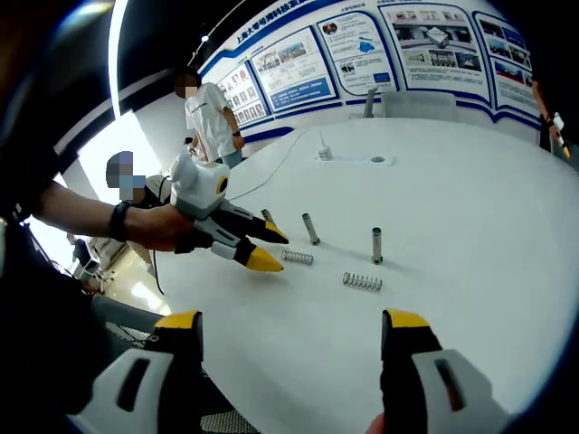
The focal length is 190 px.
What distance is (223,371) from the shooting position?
18.1 centimetres

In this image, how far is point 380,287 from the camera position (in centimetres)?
20.8

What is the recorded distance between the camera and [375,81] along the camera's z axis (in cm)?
146.9

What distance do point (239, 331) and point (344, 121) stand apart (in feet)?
3.64

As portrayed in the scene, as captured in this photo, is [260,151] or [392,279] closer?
[392,279]

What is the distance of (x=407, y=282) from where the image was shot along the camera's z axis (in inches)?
7.92

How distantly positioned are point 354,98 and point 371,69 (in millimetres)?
448

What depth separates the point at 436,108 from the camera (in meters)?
0.60

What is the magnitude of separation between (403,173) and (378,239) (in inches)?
10.55

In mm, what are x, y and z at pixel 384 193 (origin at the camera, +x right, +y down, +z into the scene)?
(185, -63, 353)

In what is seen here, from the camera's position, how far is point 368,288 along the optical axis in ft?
0.71

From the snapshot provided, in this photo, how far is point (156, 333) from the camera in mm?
69

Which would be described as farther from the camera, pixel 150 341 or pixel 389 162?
pixel 389 162

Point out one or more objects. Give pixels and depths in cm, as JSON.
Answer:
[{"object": "springs", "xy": [298, 257], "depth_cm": 29.5}]

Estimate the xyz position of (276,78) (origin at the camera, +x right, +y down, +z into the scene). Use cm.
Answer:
(-23.8, -208.4, 212.7)

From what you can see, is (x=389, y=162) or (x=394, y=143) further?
(x=394, y=143)

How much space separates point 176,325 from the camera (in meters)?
0.08

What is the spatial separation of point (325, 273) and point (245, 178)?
538 mm
